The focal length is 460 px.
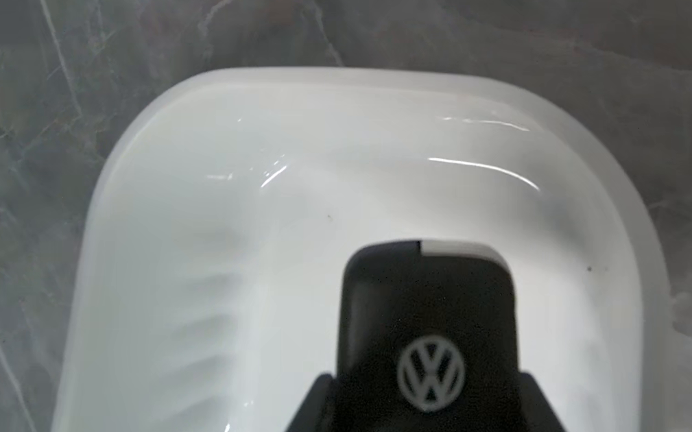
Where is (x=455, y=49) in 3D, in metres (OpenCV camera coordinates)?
(0.043, -0.060, 0.168)

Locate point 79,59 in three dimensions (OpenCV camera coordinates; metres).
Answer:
(-0.134, -0.076, 0.245)

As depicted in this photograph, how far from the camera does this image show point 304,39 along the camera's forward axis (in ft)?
0.633

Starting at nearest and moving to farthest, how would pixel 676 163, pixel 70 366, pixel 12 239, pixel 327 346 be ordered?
pixel 676 163
pixel 70 366
pixel 327 346
pixel 12 239

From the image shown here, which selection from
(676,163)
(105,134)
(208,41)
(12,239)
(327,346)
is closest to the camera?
(676,163)

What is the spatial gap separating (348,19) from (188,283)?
118 mm

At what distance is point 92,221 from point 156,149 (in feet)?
0.094

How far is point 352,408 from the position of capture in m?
0.082

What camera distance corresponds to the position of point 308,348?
19.6cm

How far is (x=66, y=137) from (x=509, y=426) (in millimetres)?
248

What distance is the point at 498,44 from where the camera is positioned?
16.1 centimetres

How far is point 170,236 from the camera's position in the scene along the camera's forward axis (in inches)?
7.35

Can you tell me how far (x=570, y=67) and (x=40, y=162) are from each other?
0.257 m

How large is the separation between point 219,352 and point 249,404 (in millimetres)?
23

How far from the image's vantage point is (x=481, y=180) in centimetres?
16.3

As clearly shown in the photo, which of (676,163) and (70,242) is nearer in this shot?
(676,163)

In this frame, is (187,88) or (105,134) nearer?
(187,88)

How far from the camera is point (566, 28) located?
15.2 centimetres

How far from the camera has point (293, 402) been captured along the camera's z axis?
200 millimetres

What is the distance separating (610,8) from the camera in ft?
0.477

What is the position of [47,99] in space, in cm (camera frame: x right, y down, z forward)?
(-15.2, -5.8, 25.4)

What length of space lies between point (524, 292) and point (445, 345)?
93 mm

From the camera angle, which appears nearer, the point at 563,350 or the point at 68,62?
the point at 563,350
